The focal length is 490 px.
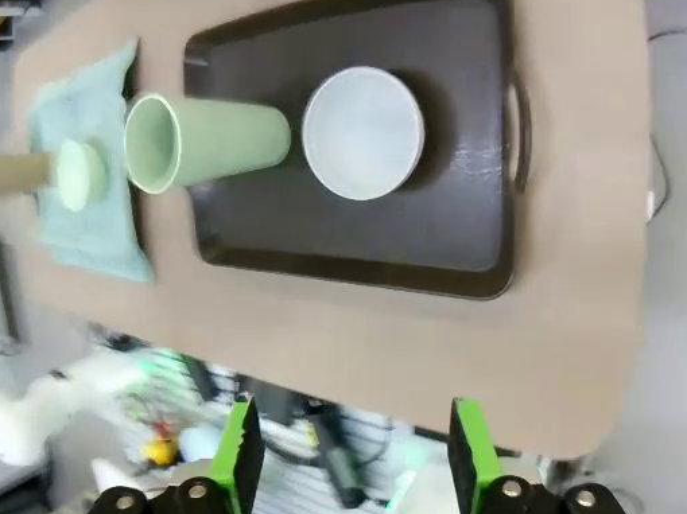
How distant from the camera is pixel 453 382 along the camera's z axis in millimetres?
478

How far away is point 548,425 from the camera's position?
0.43 m

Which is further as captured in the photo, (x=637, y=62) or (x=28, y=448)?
(x=28, y=448)

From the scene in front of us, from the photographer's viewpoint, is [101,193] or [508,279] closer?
[508,279]

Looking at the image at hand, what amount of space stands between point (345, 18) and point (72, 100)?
0.55 meters

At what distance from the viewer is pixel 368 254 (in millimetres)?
497

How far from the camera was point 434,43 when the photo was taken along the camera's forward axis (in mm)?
411

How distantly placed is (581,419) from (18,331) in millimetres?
4268

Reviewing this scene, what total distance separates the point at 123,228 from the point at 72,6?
88.26 inches

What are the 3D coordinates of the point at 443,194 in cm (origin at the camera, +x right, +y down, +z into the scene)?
(9.1, -5.8, 44.0)

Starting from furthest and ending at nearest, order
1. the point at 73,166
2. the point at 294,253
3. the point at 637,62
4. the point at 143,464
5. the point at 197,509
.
the point at 143,464 → the point at 73,166 → the point at 294,253 → the point at 637,62 → the point at 197,509

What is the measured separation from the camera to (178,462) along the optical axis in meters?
0.98

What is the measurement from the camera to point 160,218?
67.3 cm

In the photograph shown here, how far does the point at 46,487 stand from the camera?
3865mm

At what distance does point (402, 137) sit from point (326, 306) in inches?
8.17

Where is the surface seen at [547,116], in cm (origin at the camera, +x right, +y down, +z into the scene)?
(17.0, -12.0, 37.7)

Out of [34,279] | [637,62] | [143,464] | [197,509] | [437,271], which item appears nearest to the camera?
[197,509]

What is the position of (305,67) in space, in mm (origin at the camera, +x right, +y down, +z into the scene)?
(-40, -198, 488)

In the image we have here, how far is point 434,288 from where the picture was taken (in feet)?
1.45

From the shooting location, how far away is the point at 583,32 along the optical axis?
13.47 inches

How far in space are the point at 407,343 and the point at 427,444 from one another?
262mm

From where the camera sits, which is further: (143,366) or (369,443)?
(143,366)

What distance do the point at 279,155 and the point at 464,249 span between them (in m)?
0.22
